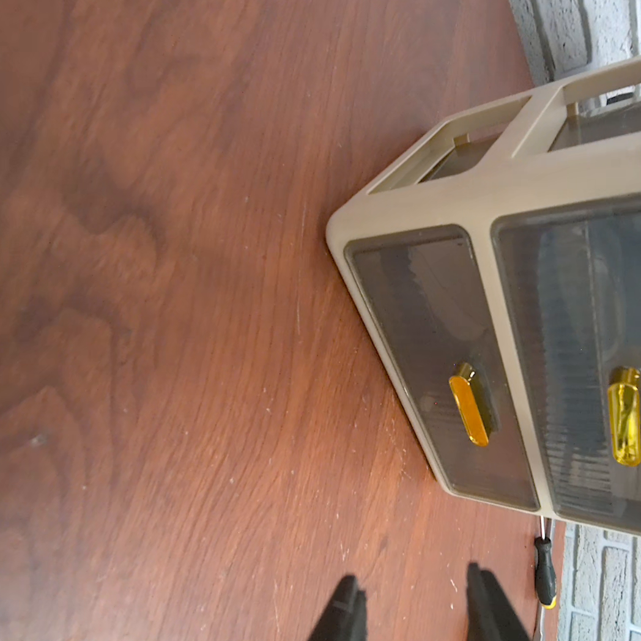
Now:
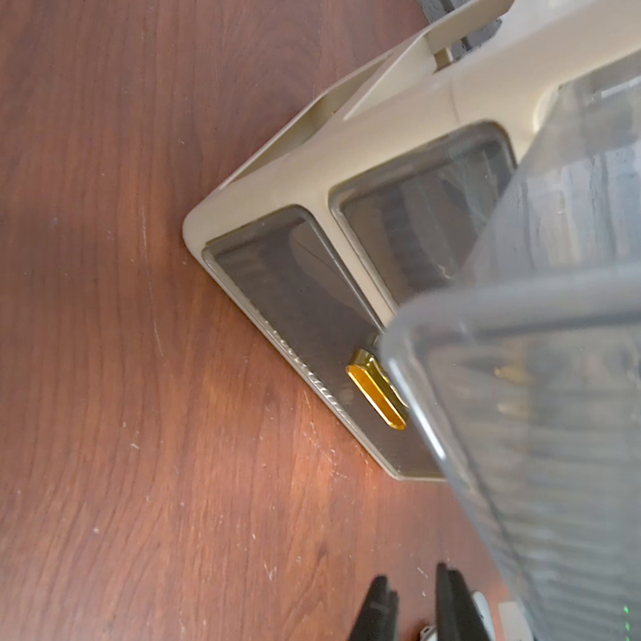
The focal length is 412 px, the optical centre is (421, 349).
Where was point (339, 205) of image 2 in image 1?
[498, 233]
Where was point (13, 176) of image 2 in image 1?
[225, 155]
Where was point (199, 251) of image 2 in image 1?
[340, 247]
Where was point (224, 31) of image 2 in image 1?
[382, 52]
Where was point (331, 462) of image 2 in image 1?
[402, 460]
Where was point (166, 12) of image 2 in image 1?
[346, 30]
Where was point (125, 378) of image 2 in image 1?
[271, 348]
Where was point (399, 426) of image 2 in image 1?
[481, 442]
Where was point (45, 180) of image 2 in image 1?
[245, 162]
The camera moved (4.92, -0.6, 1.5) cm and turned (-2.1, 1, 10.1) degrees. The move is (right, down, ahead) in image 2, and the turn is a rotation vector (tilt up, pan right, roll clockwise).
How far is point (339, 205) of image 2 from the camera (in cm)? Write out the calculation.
Same point in image 1: (498, 233)
Lens distortion: small, but non-square pixels can throw off triangulation
Depth by eye: about 14.1 cm
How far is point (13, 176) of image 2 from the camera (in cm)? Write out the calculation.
Same point in image 1: (225, 155)
Lens distortion: small, but non-square pixels can throw off triangulation
Depth by eye: about 14.0 cm
